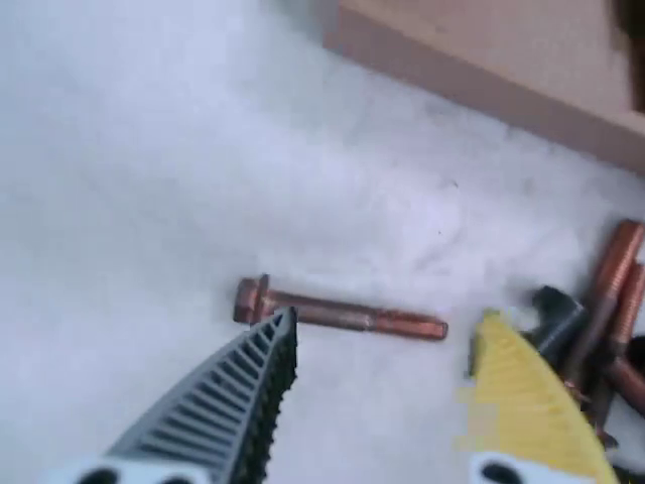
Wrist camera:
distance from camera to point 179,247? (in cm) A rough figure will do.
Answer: 16 centimeters
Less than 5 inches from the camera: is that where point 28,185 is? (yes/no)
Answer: no
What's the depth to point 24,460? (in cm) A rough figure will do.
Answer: 16 centimeters
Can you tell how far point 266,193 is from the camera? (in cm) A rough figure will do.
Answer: 16 centimeters
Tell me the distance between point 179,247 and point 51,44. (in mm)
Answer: 78 millimeters
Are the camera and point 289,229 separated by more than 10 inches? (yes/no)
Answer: no
